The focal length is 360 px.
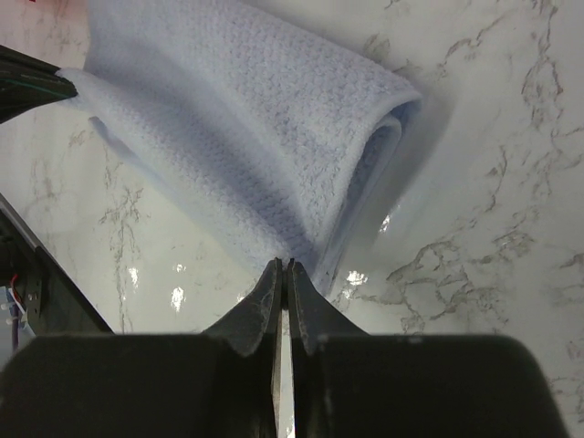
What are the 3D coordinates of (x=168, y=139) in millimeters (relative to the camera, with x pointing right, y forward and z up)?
(-69, 202, 46)

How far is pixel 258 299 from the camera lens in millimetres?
101

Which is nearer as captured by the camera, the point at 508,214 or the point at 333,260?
the point at 508,214

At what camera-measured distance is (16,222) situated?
480 mm

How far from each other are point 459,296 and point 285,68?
0.127 meters

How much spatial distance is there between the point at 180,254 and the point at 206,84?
0.119 metres

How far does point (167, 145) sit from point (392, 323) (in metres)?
0.150

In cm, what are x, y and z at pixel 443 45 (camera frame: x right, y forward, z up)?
(5.9, 13.8, 6.8)

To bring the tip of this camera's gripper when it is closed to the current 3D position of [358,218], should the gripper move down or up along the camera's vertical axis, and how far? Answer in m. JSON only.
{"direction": "up", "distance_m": 0.021}

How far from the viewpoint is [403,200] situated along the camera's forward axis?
15.3cm

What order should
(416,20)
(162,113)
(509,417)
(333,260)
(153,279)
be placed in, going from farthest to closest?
(153,279) > (162,113) > (333,260) > (416,20) > (509,417)

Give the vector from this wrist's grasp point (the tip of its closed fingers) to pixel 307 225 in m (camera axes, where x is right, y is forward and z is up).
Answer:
(0.009, 0.010, 0.018)

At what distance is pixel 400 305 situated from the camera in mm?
159

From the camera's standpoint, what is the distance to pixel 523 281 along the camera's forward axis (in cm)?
12.9

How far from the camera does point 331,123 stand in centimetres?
15.2

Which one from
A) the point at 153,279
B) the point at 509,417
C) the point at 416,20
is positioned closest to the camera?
the point at 509,417

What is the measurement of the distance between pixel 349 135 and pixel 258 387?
0.375ft

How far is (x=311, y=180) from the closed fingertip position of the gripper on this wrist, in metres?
0.041

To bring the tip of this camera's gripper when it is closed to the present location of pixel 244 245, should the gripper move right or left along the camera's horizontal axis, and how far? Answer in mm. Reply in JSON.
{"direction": "left", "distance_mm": 20}

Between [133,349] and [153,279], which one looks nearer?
[133,349]

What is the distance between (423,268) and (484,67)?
81 mm

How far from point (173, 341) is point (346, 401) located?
1.7 cm

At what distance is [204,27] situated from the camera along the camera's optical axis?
19.6 centimetres

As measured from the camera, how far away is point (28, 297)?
44.0 centimetres

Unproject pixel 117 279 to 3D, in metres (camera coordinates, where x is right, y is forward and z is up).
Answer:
(-0.156, 0.319, -0.054)

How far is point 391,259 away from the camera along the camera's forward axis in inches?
6.27
